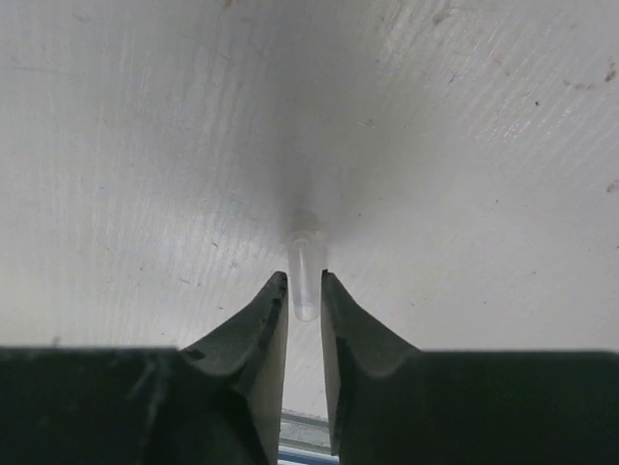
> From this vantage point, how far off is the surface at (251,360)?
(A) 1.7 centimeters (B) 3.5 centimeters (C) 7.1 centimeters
C
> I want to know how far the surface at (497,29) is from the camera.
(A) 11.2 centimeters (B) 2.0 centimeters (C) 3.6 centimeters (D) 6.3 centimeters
A
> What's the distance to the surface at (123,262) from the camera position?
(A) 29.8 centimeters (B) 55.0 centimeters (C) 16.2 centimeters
C
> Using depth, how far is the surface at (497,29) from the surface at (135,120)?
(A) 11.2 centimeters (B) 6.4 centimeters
A
